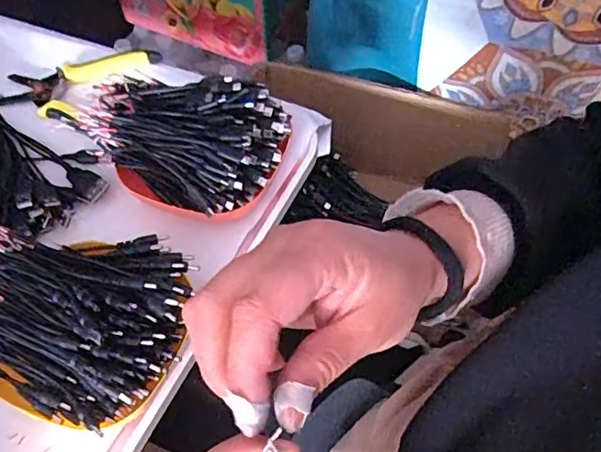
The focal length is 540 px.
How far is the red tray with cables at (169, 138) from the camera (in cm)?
45.6
